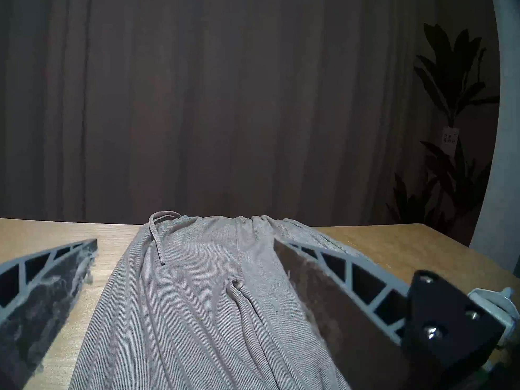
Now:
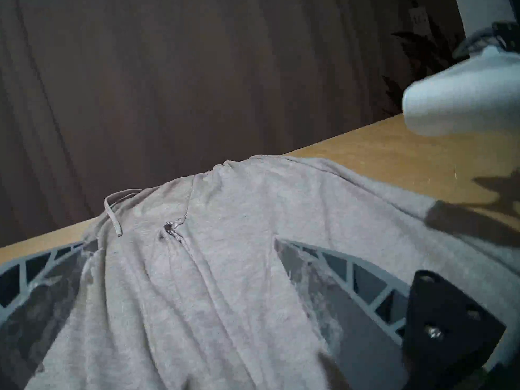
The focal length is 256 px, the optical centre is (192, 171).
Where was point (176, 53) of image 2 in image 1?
[227, 80]
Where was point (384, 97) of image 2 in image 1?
[390, 192]
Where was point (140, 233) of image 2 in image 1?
[190, 271]
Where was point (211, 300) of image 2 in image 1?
[293, 379]
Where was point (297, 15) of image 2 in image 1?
[346, 90]
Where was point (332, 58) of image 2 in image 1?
[359, 141]
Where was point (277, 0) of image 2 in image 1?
[334, 71]
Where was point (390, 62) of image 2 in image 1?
[405, 162]
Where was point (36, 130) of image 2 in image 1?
[63, 96]
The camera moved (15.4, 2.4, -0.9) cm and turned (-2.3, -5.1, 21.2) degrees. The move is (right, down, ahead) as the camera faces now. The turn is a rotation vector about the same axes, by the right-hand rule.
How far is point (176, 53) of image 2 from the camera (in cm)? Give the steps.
Match in image 1: (227, 80)
Lens distortion: small
With the camera's turn undone = (227, 80) rotated by (2.3, 5.1, -21.2) degrees = (212, 57)
Disparity in x = 212 - 176 = 36 px
Pixels from centre = 212 - 192 = 20 px
Depth = (focal length * move right - pixels from centre * move ahead) / disparity = (256 * 15.4 - 20 * (-0.9)) / 36 = (3942.4 - (-18)) / 36 = 3960.4 / 36 = 110.0 cm
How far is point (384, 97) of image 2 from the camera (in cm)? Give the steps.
Match in image 1: (390, 192)
Lens distortion: too large to triangulate
Depth by eye: about 118.9 cm
